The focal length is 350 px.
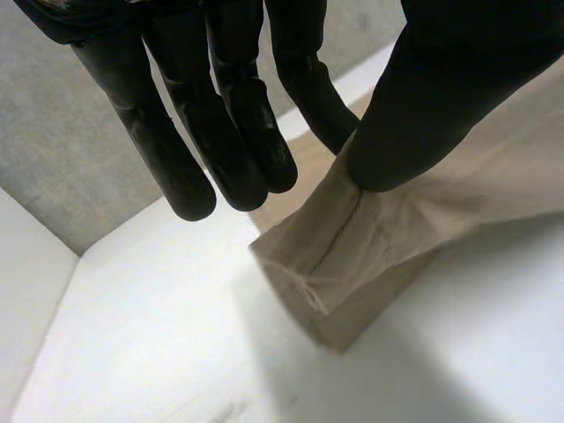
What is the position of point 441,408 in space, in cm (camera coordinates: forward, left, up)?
(17.5, -8.1, -9.9)

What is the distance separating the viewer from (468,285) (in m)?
0.22

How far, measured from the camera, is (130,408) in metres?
0.28

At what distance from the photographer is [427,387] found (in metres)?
0.18

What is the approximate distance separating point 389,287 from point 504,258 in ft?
0.25

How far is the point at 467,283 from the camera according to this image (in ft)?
0.72

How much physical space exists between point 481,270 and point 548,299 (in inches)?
1.55

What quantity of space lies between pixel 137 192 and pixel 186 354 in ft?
1.64

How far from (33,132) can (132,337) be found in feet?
1.58

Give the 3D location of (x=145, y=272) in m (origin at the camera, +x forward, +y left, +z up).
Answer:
(0.469, 0.186, -0.079)

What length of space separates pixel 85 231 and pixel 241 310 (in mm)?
553

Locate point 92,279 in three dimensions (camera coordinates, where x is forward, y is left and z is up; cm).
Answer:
(55.7, 30.7, -10.6)

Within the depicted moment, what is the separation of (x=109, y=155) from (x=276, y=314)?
0.55 metres

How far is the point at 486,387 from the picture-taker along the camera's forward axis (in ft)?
0.57

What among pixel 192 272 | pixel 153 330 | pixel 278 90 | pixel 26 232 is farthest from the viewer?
pixel 278 90

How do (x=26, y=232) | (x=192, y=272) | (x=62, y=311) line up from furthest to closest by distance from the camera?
(x=26, y=232) → (x=62, y=311) → (x=192, y=272)

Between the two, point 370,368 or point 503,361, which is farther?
point 370,368

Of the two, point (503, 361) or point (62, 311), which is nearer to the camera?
point (503, 361)

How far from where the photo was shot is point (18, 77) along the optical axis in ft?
1.92

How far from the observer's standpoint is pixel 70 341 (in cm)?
42.7

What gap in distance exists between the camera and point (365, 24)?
28.82 inches

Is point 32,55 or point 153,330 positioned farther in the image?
point 32,55

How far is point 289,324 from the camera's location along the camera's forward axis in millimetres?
268
